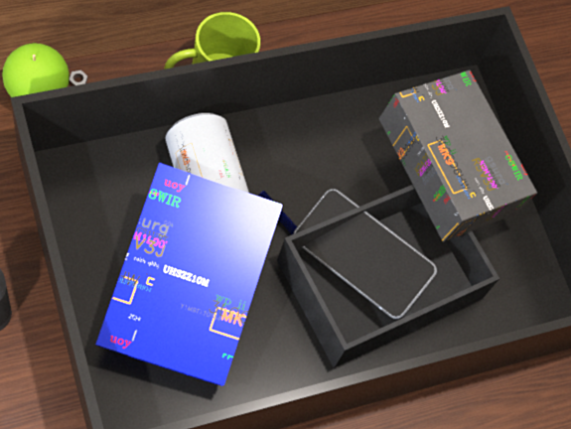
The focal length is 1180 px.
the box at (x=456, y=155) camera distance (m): 1.3
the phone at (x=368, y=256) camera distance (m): 1.3
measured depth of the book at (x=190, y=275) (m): 1.3
